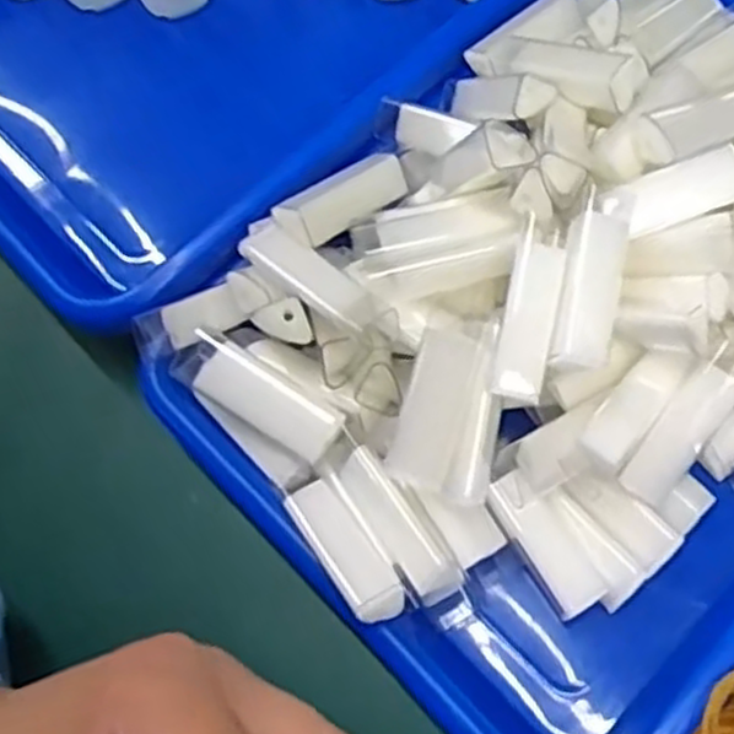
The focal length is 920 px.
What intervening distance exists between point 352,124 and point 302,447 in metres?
0.14

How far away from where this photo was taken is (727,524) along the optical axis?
13.43 inches

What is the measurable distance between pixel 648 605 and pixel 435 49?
25.2 centimetres

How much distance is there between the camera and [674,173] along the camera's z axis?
1.078 ft

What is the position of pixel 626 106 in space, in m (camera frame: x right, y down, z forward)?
(0.104, -0.105, 0.353)

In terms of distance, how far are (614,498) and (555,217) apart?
105 millimetres

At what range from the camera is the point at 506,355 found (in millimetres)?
315

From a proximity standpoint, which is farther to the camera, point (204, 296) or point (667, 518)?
point (204, 296)

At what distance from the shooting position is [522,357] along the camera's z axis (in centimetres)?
31.4

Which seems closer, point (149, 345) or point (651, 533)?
point (651, 533)

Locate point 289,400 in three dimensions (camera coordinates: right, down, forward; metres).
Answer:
(-0.027, 0.012, 0.354)

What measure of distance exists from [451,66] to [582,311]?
0.15 m

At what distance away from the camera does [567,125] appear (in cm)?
35.7

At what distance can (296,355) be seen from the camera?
1.220 ft

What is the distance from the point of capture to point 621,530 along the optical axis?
1.079 feet

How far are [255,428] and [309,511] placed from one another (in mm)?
39

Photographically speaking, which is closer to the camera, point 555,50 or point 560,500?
point 560,500

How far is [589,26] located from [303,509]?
0.23 metres

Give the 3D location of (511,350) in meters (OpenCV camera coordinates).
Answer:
(0.051, -0.006, 0.315)

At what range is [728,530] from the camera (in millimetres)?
341

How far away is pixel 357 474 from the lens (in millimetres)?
348
